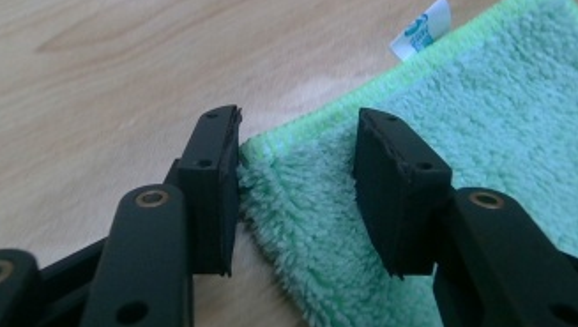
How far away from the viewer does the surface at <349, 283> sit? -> In this image, the depth of the surface at <349, 283> is roughly 3.6 in.
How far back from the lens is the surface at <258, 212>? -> The camera sees the surface at <258, 212> at a depth of 3.7 in.
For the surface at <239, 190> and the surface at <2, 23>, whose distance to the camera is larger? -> As for the surface at <239, 190> and the surface at <2, 23>, the farther away is the surface at <2, 23>.
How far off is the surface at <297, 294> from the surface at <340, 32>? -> A string stretched from the surface at <340, 32> to the surface at <297, 294> would measure 3.5 in.
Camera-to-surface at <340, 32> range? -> Relative to the camera, the surface at <340, 32> sits at a depth of 5.2 in.
